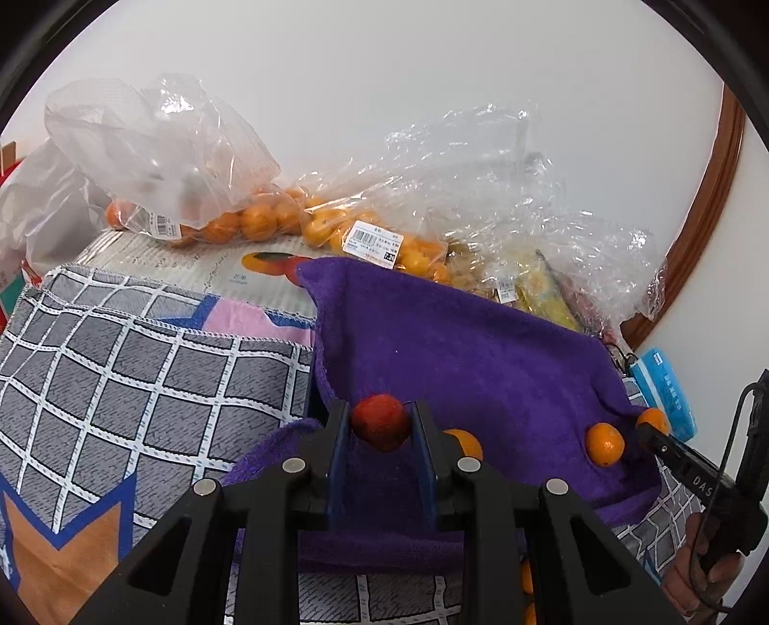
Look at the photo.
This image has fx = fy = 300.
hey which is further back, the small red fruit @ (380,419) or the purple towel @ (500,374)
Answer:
The purple towel.
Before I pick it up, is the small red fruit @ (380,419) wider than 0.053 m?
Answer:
Nope.
